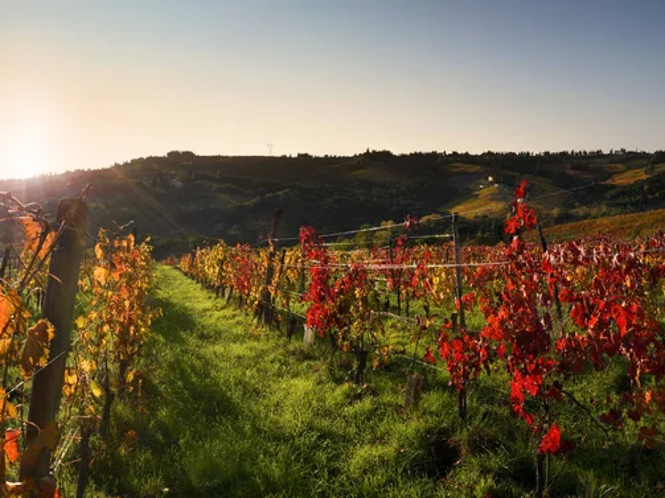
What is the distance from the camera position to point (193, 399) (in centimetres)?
643

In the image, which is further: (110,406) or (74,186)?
(74,186)

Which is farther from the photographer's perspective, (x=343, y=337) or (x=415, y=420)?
(x=343, y=337)

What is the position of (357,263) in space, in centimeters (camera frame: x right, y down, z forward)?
(37, 22, 735)

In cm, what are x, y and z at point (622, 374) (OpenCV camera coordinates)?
(374, 162, 644)

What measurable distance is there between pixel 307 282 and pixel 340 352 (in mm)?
10601

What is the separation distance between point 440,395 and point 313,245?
13.3ft

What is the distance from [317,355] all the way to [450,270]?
208 inches

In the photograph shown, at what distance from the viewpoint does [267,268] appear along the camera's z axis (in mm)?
11365

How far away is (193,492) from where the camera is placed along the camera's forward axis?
4446mm

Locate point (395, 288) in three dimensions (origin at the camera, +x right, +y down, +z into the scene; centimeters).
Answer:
(150, 94, 1182)

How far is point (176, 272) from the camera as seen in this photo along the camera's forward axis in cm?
3526

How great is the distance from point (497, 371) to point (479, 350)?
2156 mm

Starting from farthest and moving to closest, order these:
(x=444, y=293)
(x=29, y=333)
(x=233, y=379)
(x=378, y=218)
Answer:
(x=378, y=218)
(x=444, y=293)
(x=233, y=379)
(x=29, y=333)

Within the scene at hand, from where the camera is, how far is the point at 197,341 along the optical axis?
31.5 ft

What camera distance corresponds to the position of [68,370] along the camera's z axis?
454 cm

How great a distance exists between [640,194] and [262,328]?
49.9 m

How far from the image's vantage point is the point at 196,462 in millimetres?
4759

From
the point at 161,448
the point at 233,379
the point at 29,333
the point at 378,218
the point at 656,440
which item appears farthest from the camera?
the point at 378,218

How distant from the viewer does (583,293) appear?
161 inches

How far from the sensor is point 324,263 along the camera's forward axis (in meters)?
8.22

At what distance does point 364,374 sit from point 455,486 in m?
2.92

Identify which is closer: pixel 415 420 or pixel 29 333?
pixel 29 333
